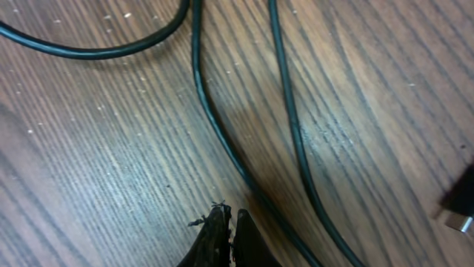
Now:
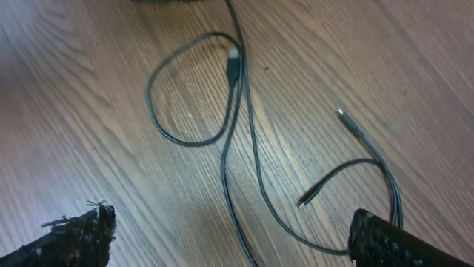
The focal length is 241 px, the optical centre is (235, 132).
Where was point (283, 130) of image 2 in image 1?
[361, 41]
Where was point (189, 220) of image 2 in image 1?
[139, 254]
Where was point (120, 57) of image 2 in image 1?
out of view
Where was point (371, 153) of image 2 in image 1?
out of view
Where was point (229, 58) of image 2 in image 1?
out of view
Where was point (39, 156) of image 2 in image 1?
out of view
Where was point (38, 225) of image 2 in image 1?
out of view
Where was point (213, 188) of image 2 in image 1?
[189, 186]
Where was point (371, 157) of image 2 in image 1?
out of view
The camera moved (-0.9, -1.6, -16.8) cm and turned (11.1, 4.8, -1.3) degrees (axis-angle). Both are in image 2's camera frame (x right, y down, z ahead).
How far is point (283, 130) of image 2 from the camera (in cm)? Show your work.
Match in image 1: (361, 41)
Lens distortion: small
With the camera's turn undone = (361, 41) rotated by (-11.1, -4.8, 1.3) degrees = (332, 96)
Shift in x = 332 − 283 = 49 px
Pixels from centre = 332 − 235 = 97 px
Depth = (focal length × move right − pixels from centre × move ahead) ÷ shift = (241 × (-0.9) − 97 × (-16.8)) ÷ 49 = (-216.9 − (-1629.6)) ÷ 49 = 1412.7 ÷ 49 = 28.8 cm
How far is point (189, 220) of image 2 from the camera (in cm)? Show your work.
Match in image 1: (139, 254)
Lens distortion: small
With the camera's turn undone = (139, 254) rotated by (-11.1, -4.8, 1.3) degrees = (96, 324)
Shift in y = 324 − 220 = 104 px
Pixels from centre = 324 − 132 = 192 px
Depth = (focal length × move down − pixels from centre × move ahead) ÷ shift = (241 × (-1.6) − 192 × (-16.8)) ÷ 104 = (-385.6 − (-3225.6)) ÷ 104 = 2840 ÷ 104 = 27.3 cm
